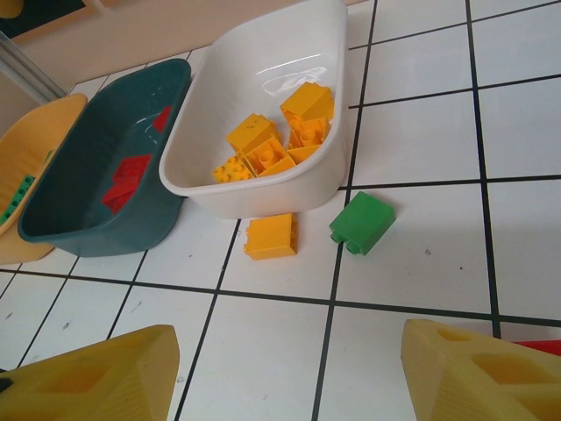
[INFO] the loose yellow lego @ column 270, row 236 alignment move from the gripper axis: left: 1 centimetre and down: 7 centimetres
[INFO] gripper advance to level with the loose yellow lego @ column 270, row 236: 17 centimetres
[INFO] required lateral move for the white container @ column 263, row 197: left
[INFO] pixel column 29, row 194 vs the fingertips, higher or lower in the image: higher
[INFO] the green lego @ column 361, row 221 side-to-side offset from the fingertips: right: 6 centimetres
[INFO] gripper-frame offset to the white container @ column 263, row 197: left: 2 centimetres, down: 4 centimetres and forward: 18 centimetres
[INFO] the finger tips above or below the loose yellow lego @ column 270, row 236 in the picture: below
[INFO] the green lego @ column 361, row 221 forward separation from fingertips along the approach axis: 16 centimetres
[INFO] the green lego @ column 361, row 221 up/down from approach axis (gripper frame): down: 5 centimetres
